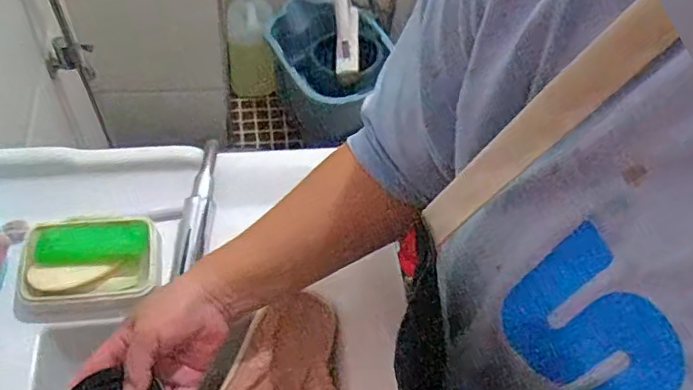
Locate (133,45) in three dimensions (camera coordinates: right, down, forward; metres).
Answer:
(-0.516, -0.360, 1.352)

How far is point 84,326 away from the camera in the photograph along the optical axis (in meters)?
0.51

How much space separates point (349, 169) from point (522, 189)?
215 millimetres

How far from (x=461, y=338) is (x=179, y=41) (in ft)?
4.47

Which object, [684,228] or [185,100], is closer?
[684,228]

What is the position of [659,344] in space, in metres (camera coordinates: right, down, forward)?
(0.119, 0.058, 0.226)

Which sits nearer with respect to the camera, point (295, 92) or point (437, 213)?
point (437, 213)

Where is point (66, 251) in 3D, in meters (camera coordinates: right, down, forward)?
(-0.263, 0.053, 0.507)

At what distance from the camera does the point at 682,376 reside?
0.22 m

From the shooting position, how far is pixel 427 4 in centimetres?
31.4

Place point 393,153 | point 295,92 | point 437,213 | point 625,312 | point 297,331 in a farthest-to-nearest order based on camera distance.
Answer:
point 295,92
point 297,331
point 393,153
point 437,213
point 625,312

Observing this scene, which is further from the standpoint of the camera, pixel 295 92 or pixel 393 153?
pixel 295 92

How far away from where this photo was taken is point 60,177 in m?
0.55

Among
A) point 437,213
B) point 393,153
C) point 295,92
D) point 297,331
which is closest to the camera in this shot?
point 437,213

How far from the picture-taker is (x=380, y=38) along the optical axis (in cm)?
152.1

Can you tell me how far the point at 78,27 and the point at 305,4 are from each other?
0.61 m

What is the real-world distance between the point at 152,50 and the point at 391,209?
117.3cm

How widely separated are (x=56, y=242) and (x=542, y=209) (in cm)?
44.2

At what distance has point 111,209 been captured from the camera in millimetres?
584

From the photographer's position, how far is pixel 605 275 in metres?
0.24

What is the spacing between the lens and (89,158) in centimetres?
55.7

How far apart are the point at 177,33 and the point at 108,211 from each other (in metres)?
0.98

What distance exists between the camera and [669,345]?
223mm
